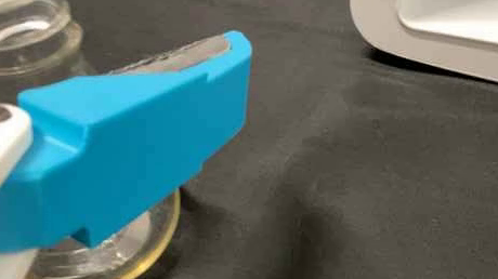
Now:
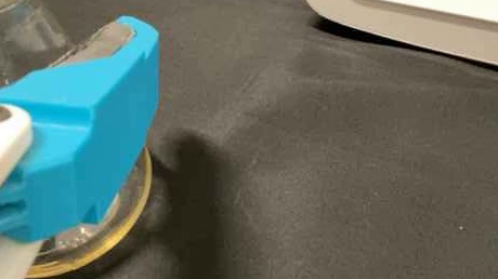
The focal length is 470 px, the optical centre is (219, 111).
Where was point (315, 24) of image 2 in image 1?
[369, 55]
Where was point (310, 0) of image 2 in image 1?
[364, 33]
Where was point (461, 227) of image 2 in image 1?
out of view
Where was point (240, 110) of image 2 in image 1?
[300, 138]
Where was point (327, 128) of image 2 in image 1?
[384, 155]
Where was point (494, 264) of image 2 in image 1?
out of view
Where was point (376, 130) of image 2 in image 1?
[433, 158]
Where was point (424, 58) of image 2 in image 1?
[480, 88]
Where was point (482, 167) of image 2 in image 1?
out of view
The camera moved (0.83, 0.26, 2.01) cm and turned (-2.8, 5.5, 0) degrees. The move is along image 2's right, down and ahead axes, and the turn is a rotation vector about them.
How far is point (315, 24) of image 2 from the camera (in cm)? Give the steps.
Same point in image 1: (369, 55)
Lens distortion: small
Corrected for the turn = (369, 55) rotated by (2.8, -5.5, 0) degrees = (321, 33)
Disparity in y = 33 − 24 = 9 px, too small to triangulate
Estimated depth ≈ 30.4 cm
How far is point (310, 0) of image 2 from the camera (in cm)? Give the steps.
Same point in image 1: (364, 33)
Lens distortion: small
Corrected for the turn = (364, 33) rotated by (2.8, -5.5, 0) degrees = (317, 11)
Disparity in y = 11 − 0 = 11 px
Pixels from centre = 11 − 111 = -100 px
Depth = (focal length × move down − pixels from centre × move ahead) / disparity = (470 × 0.26 − (-100) × 2.01) / 11 = (122.2 − (-201)) / 11 = 323.2 / 11 = 29.4 cm
